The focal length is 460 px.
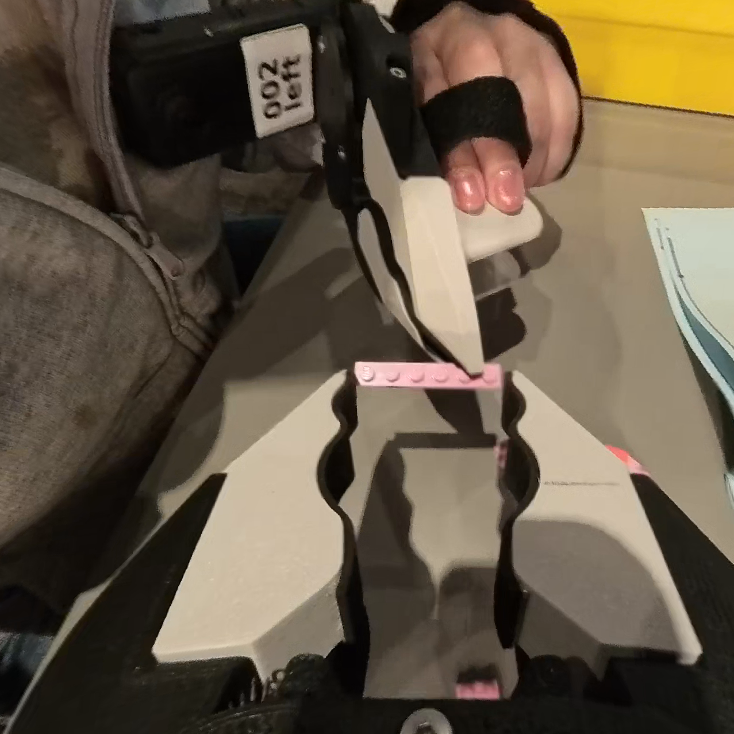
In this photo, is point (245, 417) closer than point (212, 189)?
Yes

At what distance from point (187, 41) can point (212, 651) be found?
20.7 cm

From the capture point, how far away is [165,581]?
74mm

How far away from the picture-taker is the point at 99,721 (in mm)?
56

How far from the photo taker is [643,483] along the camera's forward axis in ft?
0.267

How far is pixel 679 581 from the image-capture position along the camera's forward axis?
0.203ft

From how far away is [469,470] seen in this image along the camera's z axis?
20.8 cm

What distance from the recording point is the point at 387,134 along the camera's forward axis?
159 millimetres

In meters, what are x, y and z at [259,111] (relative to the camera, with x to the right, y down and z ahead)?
(-0.043, -0.107, 0.224)

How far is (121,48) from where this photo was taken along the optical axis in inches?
7.44

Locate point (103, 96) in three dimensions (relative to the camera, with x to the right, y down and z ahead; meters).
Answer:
(-0.089, -0.092, 0.190)

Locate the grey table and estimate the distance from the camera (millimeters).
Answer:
[656,153], 318 millimeters

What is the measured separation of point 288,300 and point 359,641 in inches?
7.19

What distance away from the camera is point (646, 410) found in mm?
213

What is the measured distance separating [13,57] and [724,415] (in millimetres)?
318

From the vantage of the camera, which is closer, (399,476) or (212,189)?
(399,476)

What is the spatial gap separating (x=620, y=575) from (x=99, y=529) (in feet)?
0.795
